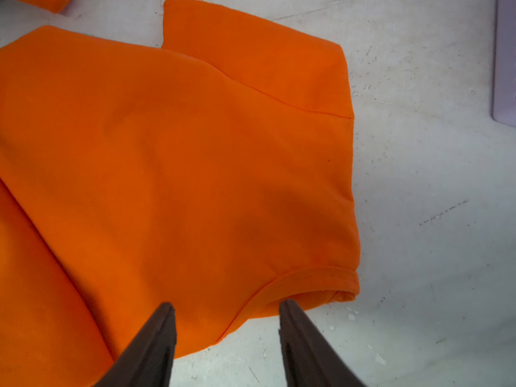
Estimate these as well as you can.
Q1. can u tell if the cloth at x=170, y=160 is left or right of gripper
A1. Left.

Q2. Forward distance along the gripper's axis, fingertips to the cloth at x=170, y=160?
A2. 8.4 cm.

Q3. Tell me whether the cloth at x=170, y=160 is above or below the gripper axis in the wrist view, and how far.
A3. Up by 3.6 cm.

